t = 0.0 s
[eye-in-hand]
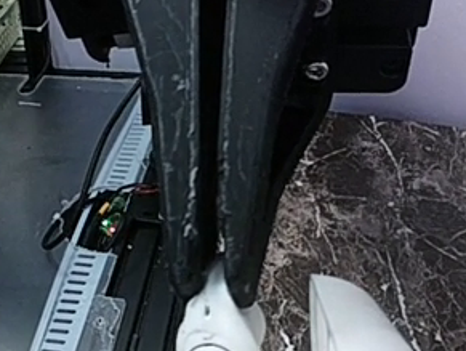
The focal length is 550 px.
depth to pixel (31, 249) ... 50.4 centimetres
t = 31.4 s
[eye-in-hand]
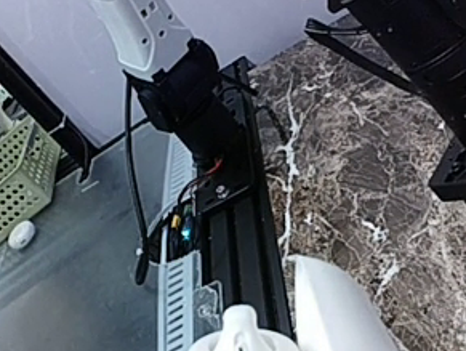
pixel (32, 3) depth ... 72.1 centimetres
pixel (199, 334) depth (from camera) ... 44.2 centimetres
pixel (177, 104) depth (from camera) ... 53.9 centimetres
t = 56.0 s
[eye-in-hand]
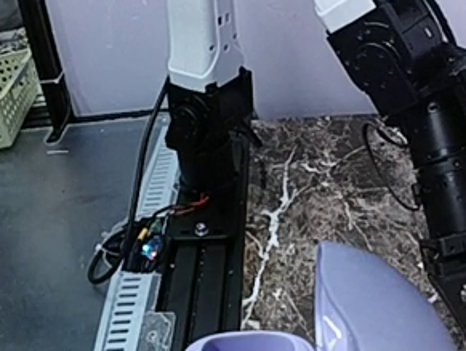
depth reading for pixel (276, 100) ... 79.6 centimetres
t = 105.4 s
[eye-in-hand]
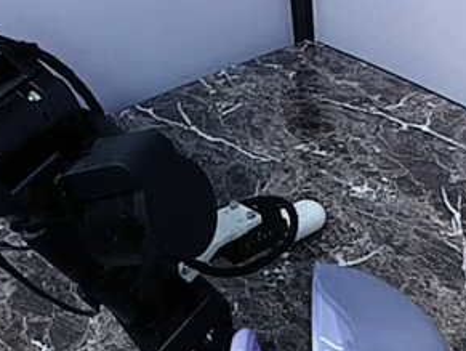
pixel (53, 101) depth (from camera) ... 30.7 centimetres
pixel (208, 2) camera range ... 91.1 centimetres
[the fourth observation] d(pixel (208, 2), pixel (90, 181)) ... 69.7 centimetres
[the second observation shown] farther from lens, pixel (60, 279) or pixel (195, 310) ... pixel (60, 279)
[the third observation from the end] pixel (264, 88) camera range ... 68.6 centimetres
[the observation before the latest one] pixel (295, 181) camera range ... 64.1 centimetres
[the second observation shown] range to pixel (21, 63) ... 77.0 centimetres
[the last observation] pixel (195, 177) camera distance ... 29.6 centimetres
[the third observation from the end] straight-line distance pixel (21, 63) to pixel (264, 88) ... 37.1 centimetres
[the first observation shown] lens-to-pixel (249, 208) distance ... 9.1 centimetres
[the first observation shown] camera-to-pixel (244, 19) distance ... 9.6 centimetres
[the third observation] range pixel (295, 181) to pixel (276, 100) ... 19.5 centimetres
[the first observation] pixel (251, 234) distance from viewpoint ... 9.1 centimetres
